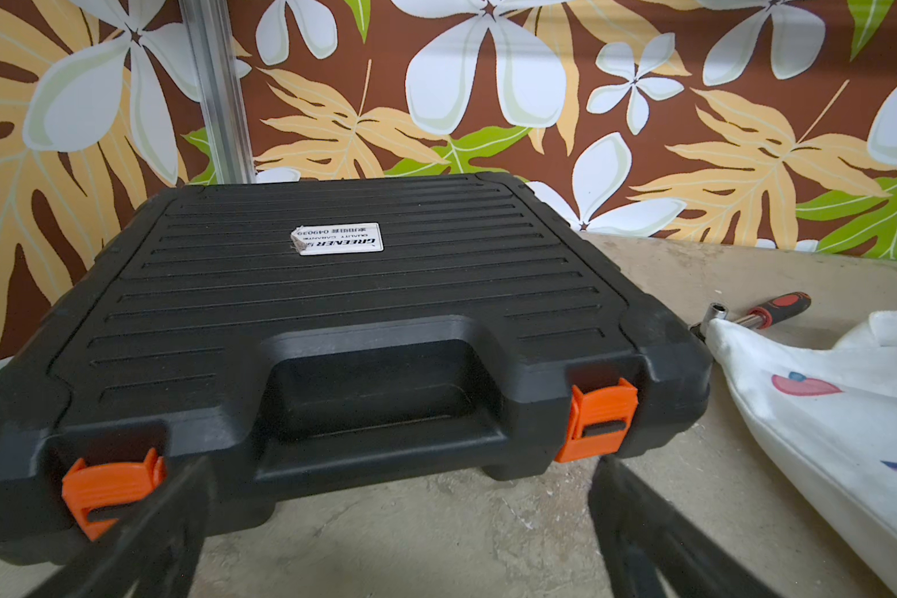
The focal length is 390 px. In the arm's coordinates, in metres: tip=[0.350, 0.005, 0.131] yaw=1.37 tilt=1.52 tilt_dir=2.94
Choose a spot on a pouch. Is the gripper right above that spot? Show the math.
Pouch: pixel (842, 429)
Going straight down, the gripper lands at: (400, 571)
Error right in the image ≈ 0.243 m
Error up in the image ≈ 0.083 m
Image right, in the arm's axes = (cos(yaw), sin(yaw)) = (cos(1.37), sin(1.37)) = (0.199, 0.980)
Image up, in the arm's axes = (-sin(yaw), cos(yaw)) = (-0.980, 0.199)
Move = error right × image right + error up × image up = 0.243 × (0.199, 0.980) + 0.083 × (-0.980, 0.199) = (-0.033, 0.255) m
Target = tip + move = (0.350, 0.005) + (-0.033, 0.255) = (0.317, 0.260) m
Length of the move = √((-0.033)² + 0.255²) = 0.257 m
Lined up (within 0.02 m)? 0.257 ≥ 0.02, so no
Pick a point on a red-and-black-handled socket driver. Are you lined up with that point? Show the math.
Red-and-black-handled socket driver: pixel (758, 311)
Going straight down, the gripper lands at: (400, 571)
Error right in the image ≈ 0.306 m
Error up in the image ≈ 0.209 m
Image right, in the arm's axes = (cos(yaw), sin(yaw)) = (cos(1.37), sin(1.37)) = (0.199, 0.980)
Image up, in the arm's axes = (-sin(yaw), cos(yaw)) = (-0.980, 0.199)
Move = error right × image right + error up × image up = 0.306 × (0.199, 0.980) + 0.209 × (-0.980, 0.199) = (-0.144, 0.341) m
Target = tip + move = (0.350, 0.005) + (-0.144, 0.341) = (0.206, 0.346) m
Length of the move = √((-0.144)² + 0.341²) = 0.370 m
Lined up (within 0.02 m)? 0.370 ≥ 0.02, so no
